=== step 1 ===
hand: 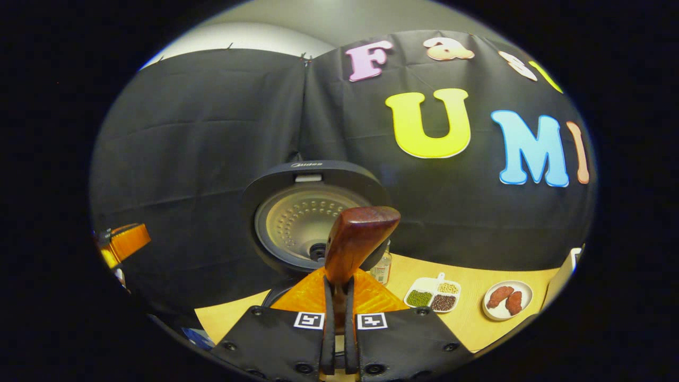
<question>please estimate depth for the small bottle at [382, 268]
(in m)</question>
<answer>Approximately 0.435 m.</answer>
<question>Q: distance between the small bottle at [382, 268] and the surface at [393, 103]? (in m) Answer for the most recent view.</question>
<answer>It comes to 0.711 m.</answer>
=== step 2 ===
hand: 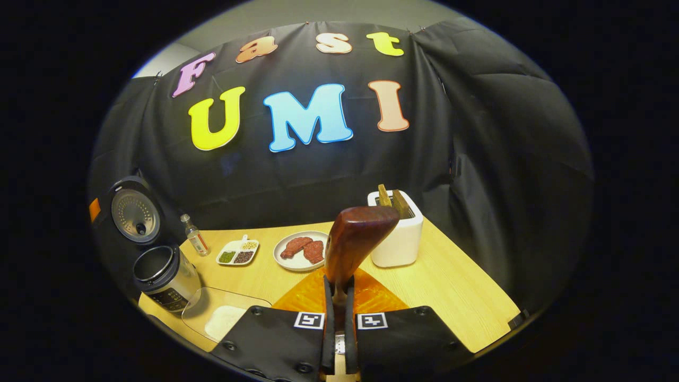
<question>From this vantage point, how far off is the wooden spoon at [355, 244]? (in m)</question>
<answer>Depth: 0.081 m.</answer>
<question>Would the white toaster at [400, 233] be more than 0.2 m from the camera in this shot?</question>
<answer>Yes.</answer>
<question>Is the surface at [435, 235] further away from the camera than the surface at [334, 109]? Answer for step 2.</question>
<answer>No.</answer>
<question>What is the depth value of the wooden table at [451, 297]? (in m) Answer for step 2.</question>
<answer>The wooden table at [451, 297] sits about 0.258 m away.</answer>
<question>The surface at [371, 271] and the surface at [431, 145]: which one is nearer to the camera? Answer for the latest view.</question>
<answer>The surface at [371, 271] is in front.</answer>
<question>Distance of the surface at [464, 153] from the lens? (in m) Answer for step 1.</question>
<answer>About 0.486 m.</answer>
